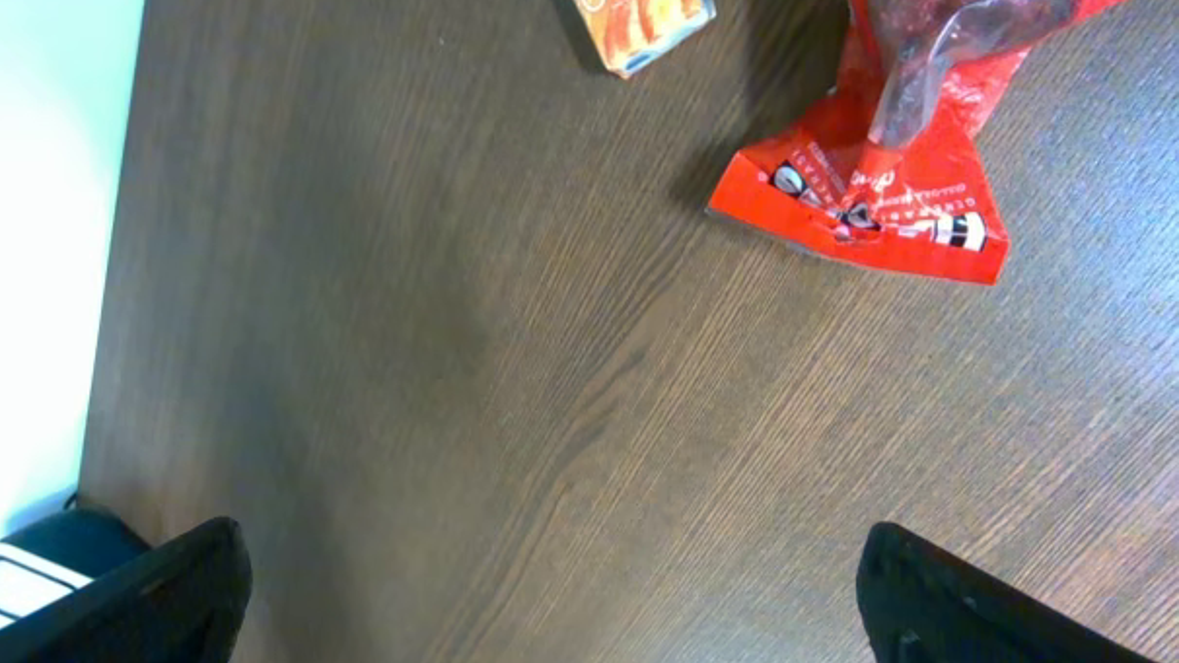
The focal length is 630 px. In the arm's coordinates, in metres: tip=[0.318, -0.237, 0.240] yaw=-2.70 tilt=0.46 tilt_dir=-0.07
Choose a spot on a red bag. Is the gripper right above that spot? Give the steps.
Red bag: at (864, 185)
Going straight down, the gripper lands at: (748, 298)
Gap right in the picture: about 0.046 m
Gap up in the picture: about 0.056 m
Picture right, in the arm's axes = (cos(yaw), sin(yaw)) = (cos(-2.70), sin(-2.70)) = (-0.904, -0.427)
Picture up, in the arm's axes = (-sin(yaw), cos(yaw)) = (0.427, -0.904)
Move = gap right * picture right + gap up * picture up = 0.046 * (-0.904, -0.427) + 0.056 * (0.427, -0.904) = (-0.018, -0.070) m
New position = tip + move = (0.318, -0.237) + (-0.018, -0.070) = (0.300, -0.307) m
Distance to move = sqrt((-0.018)^2 + (-0.070)^2) = 0.072 m
Lined up (within 0.02 m)? 0.072 >= 0.02, so no
